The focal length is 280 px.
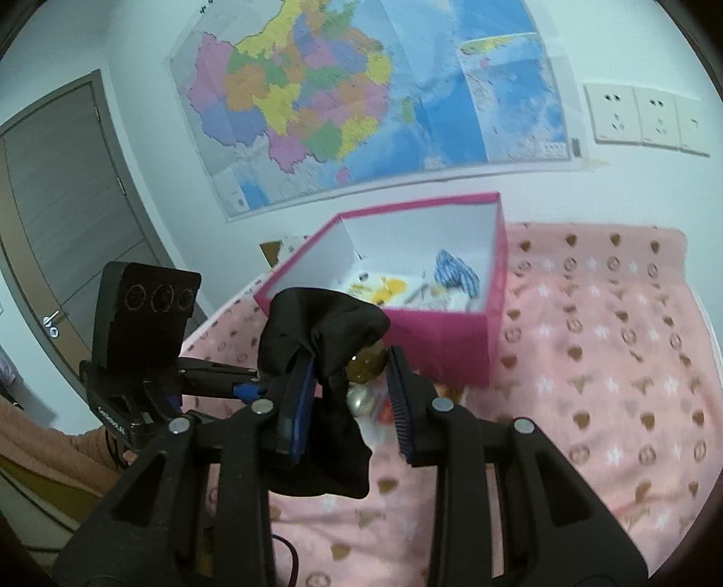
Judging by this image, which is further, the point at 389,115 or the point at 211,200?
the point at 211,200

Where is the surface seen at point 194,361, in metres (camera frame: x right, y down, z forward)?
(-0.134, 0.066, 0.205)

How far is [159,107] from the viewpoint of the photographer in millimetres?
697

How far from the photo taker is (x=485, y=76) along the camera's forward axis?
10.65 inches

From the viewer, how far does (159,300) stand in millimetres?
165

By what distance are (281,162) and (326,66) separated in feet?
0.825

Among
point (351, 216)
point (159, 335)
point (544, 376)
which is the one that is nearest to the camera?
point (159, 335)

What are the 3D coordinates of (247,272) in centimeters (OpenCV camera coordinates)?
(-37.7, -4.3, 97.2)

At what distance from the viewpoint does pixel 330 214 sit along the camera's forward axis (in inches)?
23.27

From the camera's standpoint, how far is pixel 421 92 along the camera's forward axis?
0.338m

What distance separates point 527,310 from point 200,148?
924mm

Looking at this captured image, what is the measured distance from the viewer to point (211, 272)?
1192mm

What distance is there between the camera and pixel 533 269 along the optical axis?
35.9cm

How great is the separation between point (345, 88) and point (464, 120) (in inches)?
8.30

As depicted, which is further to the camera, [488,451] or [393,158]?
[393,158]

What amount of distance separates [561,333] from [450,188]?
0.926ft

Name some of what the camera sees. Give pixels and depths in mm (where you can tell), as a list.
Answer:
- open pink box (452, 329): 214 mm
- blue-and-white scrunchie (452, 273): 339 mm
- amber bead (366, 361): 114 mm
- pink patterned blanket (587, 361)
- pearl bead (359, 399): 114 mm

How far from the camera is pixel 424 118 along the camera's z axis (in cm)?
36.3
